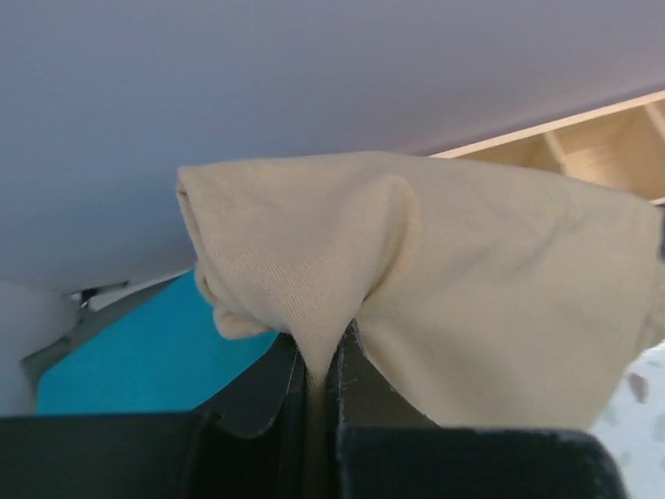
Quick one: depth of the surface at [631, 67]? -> 28.5 centimetres
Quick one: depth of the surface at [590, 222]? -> 20.4 centimetres
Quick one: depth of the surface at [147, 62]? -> 19.4 centimetres
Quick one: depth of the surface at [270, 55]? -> 20.6 centimetres
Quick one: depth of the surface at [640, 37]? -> 25.7 centimetres
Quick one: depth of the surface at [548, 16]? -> 22.3 centimetres
